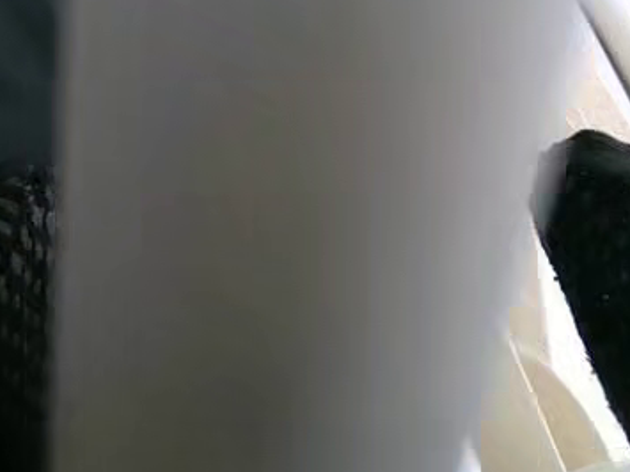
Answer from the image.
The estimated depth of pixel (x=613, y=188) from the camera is 8.3 centimeters.
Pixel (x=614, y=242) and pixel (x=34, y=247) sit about 6.3 centimeters from each other.
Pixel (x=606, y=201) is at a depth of 8.4 centimeters.
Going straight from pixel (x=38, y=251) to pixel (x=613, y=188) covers 6.4 centimeters.
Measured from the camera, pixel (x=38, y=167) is 8.5 centimeters away.
